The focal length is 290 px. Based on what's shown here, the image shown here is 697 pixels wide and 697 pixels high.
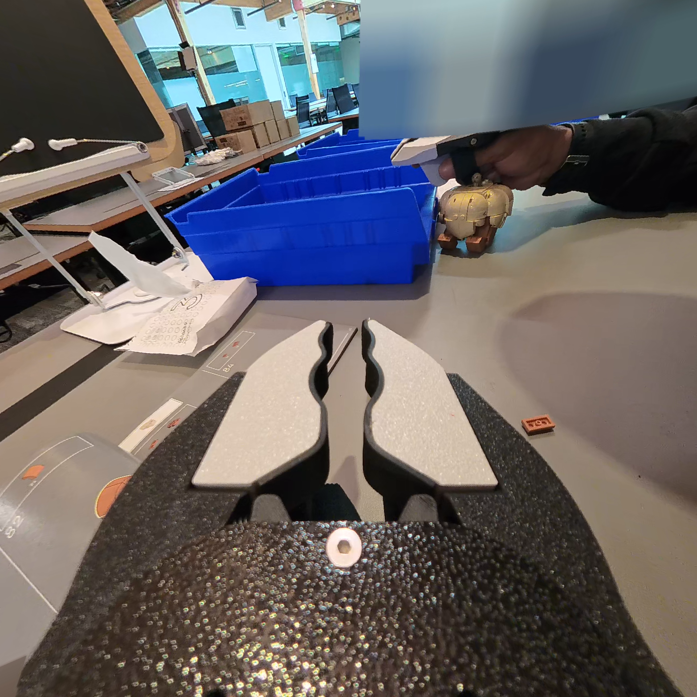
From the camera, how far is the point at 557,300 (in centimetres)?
26.4

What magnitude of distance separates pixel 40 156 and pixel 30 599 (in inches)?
17.48

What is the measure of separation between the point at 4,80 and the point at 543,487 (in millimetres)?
574

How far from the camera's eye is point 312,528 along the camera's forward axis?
0.168 ft

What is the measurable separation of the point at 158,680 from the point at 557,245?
0.43 meters

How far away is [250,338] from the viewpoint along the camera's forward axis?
0.986 ft

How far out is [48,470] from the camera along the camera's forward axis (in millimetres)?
171

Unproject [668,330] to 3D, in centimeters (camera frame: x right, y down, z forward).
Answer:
(23.9, -1.3, 21.9)

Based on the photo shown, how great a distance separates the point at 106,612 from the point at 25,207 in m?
2.67

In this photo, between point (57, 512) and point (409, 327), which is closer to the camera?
point (57, 512)

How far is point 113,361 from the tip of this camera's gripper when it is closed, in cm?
30.7

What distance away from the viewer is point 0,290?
44.89 inches

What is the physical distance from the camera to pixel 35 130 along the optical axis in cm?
33.1

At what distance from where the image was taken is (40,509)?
156mm

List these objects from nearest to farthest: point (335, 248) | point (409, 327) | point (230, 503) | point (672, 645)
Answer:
point (230, 503) → point (672, 645) → point (409, 327) → point (335, 248)

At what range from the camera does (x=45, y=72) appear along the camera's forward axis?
334 mm

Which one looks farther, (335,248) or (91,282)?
(91,282)

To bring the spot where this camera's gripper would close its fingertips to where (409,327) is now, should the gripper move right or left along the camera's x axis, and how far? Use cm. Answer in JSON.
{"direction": "right", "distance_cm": 5.8}

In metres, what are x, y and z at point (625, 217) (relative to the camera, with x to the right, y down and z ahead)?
(0.333, -0.157, 0.352)

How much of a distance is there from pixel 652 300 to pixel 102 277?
113.18 inches

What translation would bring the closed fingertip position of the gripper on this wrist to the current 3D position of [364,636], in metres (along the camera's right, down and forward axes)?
(0.003, 0.050, -0.103)

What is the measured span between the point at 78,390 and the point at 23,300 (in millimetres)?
1394

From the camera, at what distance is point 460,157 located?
32.5cm

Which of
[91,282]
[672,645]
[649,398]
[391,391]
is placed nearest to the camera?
[391,391]

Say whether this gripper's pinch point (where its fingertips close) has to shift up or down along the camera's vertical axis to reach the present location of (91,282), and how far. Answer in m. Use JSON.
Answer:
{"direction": "up", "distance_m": 0.440}

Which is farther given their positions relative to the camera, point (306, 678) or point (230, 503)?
point (230, 503)

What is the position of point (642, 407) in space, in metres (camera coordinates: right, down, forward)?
(0.180, 0.036, 0.179)
